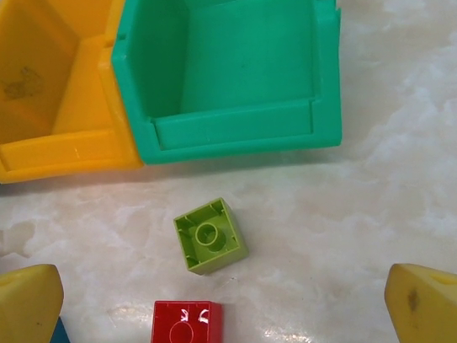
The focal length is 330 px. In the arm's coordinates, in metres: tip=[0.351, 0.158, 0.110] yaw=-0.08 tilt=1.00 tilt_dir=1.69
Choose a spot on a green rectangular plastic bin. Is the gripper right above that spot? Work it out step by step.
Green rectangular plastic bin: pixel (225, 57)
Spot straight below the gripper: (280, 311)
Error right in the picture ≈ -0.025 m
Error up in the picture ≈ 0.187 m
Picture right, in the arm's axes = (cos(yaw), sin(yaw)) = (cos(-0.08), sin(-0.08)) = (0.997, -0.080)
Picture up, in the arm's axes = (-sin(yaw), cos(yaw)) = (0.080, 0.997)
Move = error right × picture right + error up × picture up = -0.025 × (0.997, -0.080) + 0.187 × (0.080, 0.997) = (-0.010, 0.188) m
Target = tip + move = (0.351, 0.158) + (-0.010, 0.188) = (0.341, 0.346) m
Length of the move = √((-0.010)² + 0.188²) = 0.188 m
Lined up (within 0.02 m)? 0.188 ≥ 0.02, so no
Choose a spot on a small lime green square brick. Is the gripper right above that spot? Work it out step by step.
Small lime green square brick: pixel (209, 236)
Spot straight below the gripper: (280, 311)
Error right in the picture ≈ -0.035 m
Error up in the picture ≈ 0.040 m
Picture right, in the arm's axes = (cos(yaw), sin(yaw)) = (cos(-0.08), sin(-0.08)) = (0.997, -0.080)
Picture up, in the arm's axes = (-sin(yaw), cos(yaw)) = (0.080, 0.997)
Move = error right × picture right + error up × picture up = -0.035 × (0.997, -0.080) + 0.040 × (0.080, 0.997) = (-0.032, 0.043) m
Target = tip + move = (0.351, 0.158) + (-0.032, 0.043) = (0.319, 0.201) m
Length of the move = √((-0.032)² + 0.043²) = 0.054 m
Lined up (within 0.02 m)? 0.054 ≥ 0.02, so no
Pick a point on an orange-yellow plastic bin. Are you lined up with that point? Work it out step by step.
Orange-yellow plastic bin: pixel (38, 102)
Spot straight below the gripper: (280, 311)
Error right in the picture ≈ -0.179 m
Error up in the picture ≈ 0.160 m
Picture right, in the arm's axes = (cos(yaw), sin(yaw)) = (cos(-0.08), sin(-0.08)) = (0.997, -0.080)
Picture up, in the arm's axes = (-sin(yaw), cos(yaw)) = (0.080, 0.997)
Move = error right × picture right + error up × picture up = -0.179 × (0.997, -0.080) + 0.160 × (0.080, 0.997) = (-0.166, 0.174) m
Target = tip + move = (0.351, 0.158) + (-0.166, 0.174) = (0.185, 0.332) m
Length of the move = √((-0.166)² + 0.174²) = 0.240 m
Lined up (within 0.02 m)? 0.240 ≥ 0.02, so no
